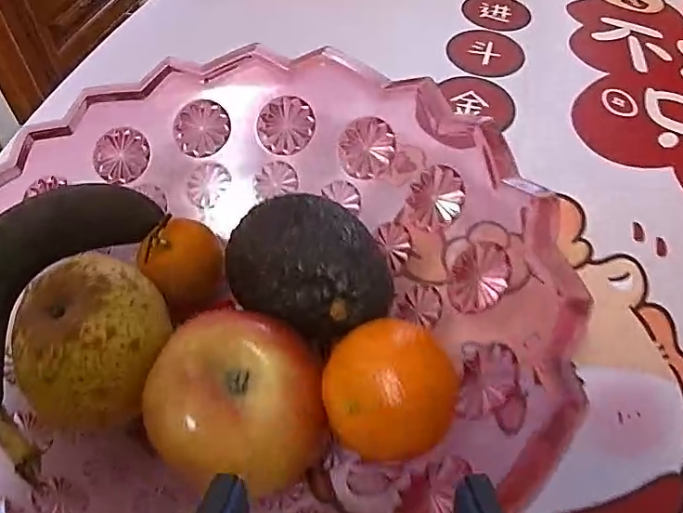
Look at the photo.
Operator: Is it true that the small mandarin at (182,264) is anywhere but the right half of the image?
Robot: yes
Operator: If you packed items into a bag while scanning the picture left to right, would the red apple go in after the large orange at (391,389)?
Robot: no
Operator: Which half of the frame is the better place to drop a tool that must not touch the small mandarin at (182,264), left or right?
Robot: right
Operator: If the screen darkens row by row starting at the top, which of the red apple or the avocado goes dark first?
Robot: the avocado
Operator: Suppose a bug flipped the camera feed horizontally. Would the large orange at (391,389) then show up to the left or right of the red apple?
Robot: left
